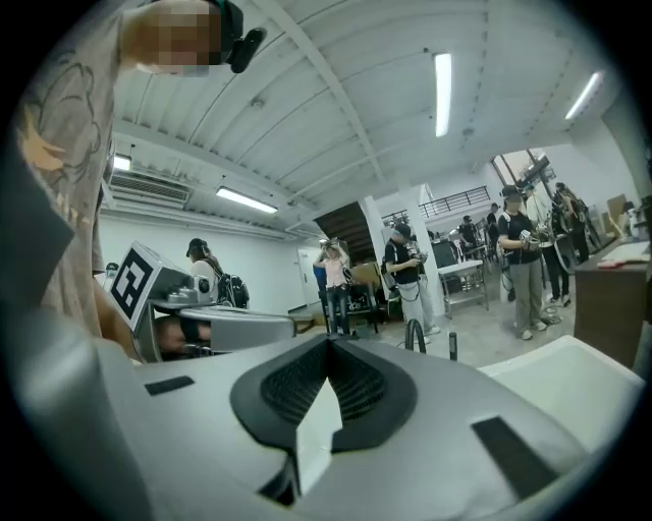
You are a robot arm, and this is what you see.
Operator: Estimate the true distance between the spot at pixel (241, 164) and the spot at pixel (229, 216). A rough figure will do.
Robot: 5 ft
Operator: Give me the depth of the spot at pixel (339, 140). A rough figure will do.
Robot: 6 ft
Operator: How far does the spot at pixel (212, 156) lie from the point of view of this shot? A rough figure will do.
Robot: 5 ft
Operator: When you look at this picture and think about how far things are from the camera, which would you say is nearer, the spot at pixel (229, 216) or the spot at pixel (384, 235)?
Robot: the spot at pixel (229, 216)
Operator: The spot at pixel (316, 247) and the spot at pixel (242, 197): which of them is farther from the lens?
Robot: the spot at pixel (316, 247)
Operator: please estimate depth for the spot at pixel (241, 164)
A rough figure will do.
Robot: 6 ft
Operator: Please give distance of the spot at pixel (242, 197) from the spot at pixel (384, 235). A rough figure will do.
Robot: 11 ft
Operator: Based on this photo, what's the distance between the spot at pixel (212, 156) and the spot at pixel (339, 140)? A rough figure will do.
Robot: 6 ft
